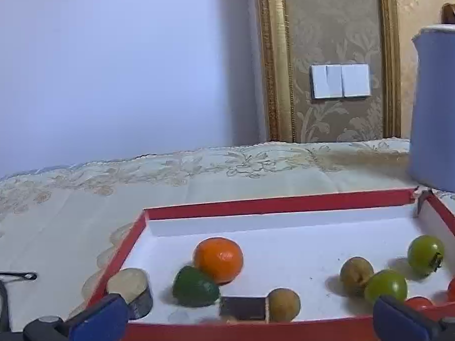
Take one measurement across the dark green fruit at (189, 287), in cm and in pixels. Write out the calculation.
True span ≈ 3.8 cm
Endpoints: (174, 277), (213, 304)
Span in the image = sqrt((213 - 174)^2 + (304 - 277)^2) = 47 px
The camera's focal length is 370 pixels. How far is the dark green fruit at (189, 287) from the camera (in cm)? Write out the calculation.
Depth = focal length * true span / span in the image = 370 * 3.8 / 47 = 29.9 cm
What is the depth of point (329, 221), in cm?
39.6
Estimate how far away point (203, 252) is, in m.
0.310
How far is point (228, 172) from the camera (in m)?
0.580
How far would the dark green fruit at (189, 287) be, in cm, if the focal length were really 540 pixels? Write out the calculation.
Depth = focal length * true span / span in the image = 540 * 3.8 / 47 = 43.7 cm
